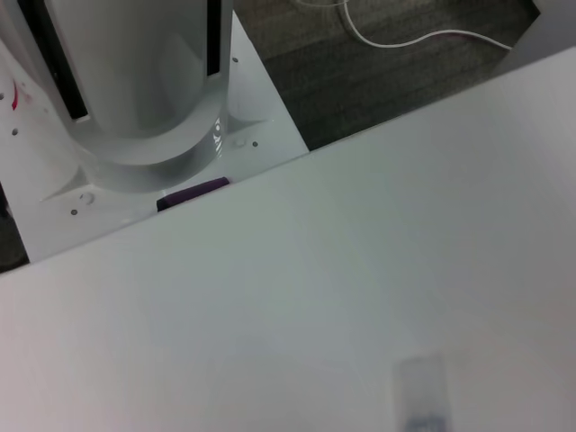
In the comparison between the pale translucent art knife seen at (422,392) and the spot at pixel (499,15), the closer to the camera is the pale translucent art knife seen at (422,392).
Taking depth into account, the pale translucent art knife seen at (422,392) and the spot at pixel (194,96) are 504 millimetres apart.
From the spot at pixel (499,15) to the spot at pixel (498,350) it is 1270 millimetres.
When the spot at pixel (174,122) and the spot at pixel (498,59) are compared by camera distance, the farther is the spot at pixel (498,59).
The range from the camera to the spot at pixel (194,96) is 628 millimetres.
